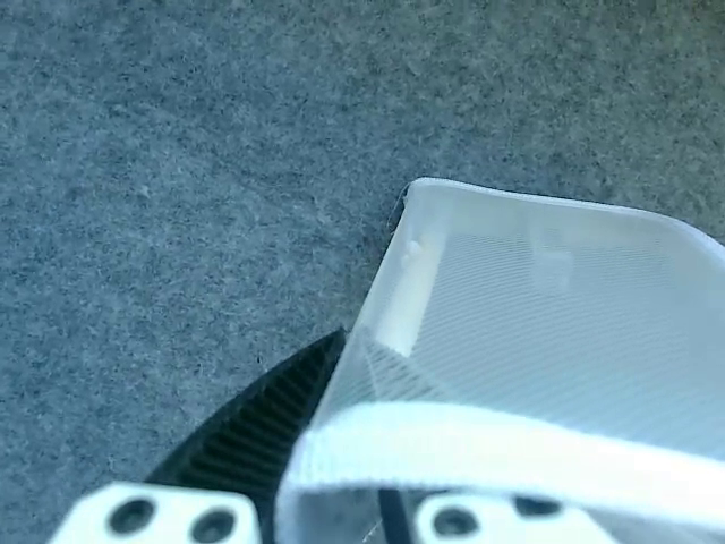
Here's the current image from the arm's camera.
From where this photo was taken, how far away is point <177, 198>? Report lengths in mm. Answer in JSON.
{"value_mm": 249}
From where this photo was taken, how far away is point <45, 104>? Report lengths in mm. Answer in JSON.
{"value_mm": 249}
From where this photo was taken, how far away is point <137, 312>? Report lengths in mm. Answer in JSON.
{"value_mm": 245}
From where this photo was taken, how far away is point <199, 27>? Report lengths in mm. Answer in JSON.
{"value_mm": 256}
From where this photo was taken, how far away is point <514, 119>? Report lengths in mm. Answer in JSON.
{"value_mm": 262}
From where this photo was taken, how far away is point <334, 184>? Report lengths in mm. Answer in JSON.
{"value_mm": 254}
